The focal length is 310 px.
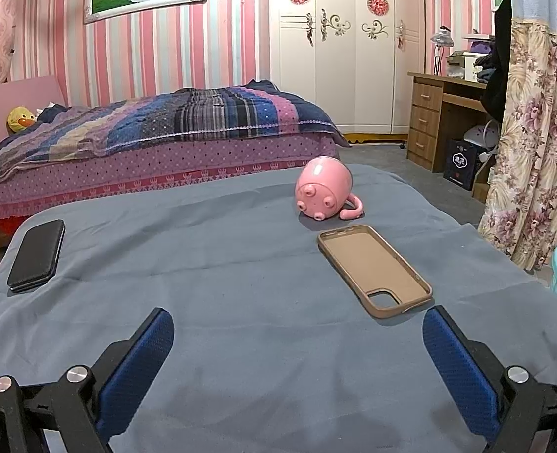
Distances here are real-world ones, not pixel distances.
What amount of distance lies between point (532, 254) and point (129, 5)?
369.6 cm

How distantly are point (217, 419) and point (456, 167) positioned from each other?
2189mm

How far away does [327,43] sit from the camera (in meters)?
2.320

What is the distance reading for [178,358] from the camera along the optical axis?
0.231 m

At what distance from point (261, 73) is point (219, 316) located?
3.096 m

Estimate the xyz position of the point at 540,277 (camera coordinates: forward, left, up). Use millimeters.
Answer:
(945, -1122, -223)

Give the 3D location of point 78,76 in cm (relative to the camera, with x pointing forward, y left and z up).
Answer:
(245.0, 215.5, 157.8)

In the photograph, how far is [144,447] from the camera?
0.157m

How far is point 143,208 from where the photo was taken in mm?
454

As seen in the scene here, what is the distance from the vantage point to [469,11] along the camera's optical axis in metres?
1.742

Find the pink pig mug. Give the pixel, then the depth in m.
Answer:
(325, 196), 0.406 m

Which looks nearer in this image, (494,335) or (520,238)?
(494,335)

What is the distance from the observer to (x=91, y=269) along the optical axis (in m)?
0.330

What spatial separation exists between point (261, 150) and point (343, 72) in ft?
5.697

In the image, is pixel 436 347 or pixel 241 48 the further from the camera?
pixel 241 48

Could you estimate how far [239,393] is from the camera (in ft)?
0.669

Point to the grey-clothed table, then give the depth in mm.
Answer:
(247, 381), 213 mm

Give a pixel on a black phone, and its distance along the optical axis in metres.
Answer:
(37, 255), 0.334 metres

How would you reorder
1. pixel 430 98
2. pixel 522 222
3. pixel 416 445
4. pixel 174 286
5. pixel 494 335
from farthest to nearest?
pixel 430 98 → pixel 522 222 → pixel 174 286 → pixel 494 335 → pixel 416 445

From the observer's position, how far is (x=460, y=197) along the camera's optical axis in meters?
1.695
